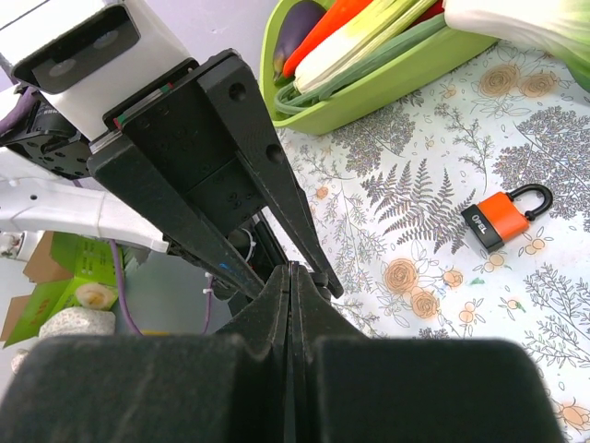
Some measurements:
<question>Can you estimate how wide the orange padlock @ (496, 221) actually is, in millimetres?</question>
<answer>approximately 42 mm</answer>
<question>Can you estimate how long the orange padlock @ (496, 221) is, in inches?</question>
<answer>approximately 2.8 in</answer>
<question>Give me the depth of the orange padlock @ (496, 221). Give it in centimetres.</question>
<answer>approximately 32.9 cm</answer>
